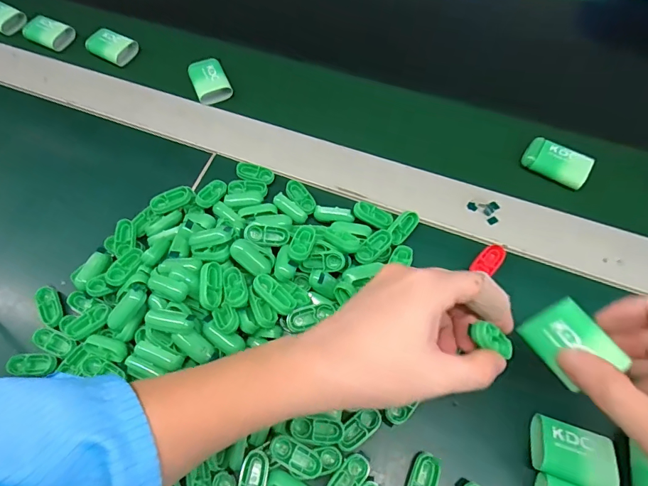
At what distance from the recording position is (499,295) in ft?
0.81

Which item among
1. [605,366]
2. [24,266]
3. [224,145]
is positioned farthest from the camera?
[24,266]

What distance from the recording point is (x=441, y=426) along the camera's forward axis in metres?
0.29

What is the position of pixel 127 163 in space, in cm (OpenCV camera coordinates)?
(-29.6, -11.9, 59.1)

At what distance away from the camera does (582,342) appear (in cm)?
24.0

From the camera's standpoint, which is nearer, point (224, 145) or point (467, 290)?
point (467, 290)

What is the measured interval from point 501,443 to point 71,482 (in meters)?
0.25

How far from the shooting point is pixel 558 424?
276 millimetres

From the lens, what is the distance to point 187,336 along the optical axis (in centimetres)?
26.8

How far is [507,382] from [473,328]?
83 millimetres

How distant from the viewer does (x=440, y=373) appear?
222 millimetres

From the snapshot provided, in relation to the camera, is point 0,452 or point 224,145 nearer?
point 0,452

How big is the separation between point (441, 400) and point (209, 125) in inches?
12.47

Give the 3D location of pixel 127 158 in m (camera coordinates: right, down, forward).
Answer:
(-0.293, -0.125, 0.585)

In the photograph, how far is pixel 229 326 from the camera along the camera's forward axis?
26.9 centimetres

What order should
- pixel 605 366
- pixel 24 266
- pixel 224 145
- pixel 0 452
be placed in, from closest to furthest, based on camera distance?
pixel 0 452 → pixel 605 366 → pixel 224 145 → pixel 24 266

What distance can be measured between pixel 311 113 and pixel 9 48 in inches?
13.43

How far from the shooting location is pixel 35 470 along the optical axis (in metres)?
0.18

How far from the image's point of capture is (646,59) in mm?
582

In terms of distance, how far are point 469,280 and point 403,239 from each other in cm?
10.9

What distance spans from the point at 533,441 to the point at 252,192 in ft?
0.88

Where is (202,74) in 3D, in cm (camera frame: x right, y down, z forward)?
(-12.6, -17.4, 41.3)

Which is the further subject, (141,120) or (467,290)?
(141,120)
